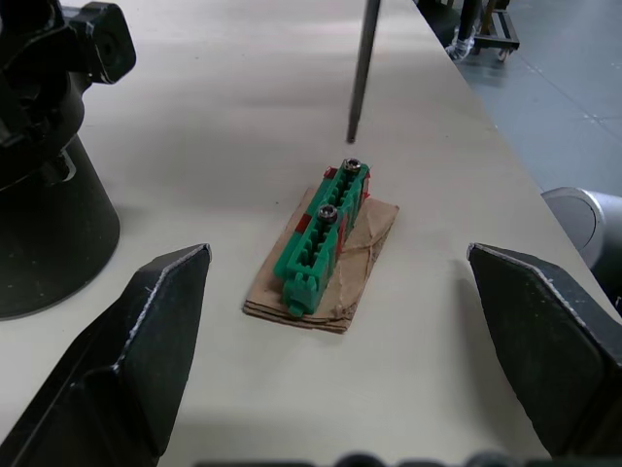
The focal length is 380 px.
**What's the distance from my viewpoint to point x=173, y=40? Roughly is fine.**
The depth is 22 cm.

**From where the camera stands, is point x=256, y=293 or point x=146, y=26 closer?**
It looks like point x=256, y=293 is nearer.

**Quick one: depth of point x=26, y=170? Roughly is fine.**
7 cm or so.

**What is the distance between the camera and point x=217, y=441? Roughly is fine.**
Estimated at 8 cm.

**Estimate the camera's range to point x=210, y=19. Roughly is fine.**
Around 24 cm.

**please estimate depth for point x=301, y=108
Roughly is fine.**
Point x=301, y=108 sits about 17 cm away.

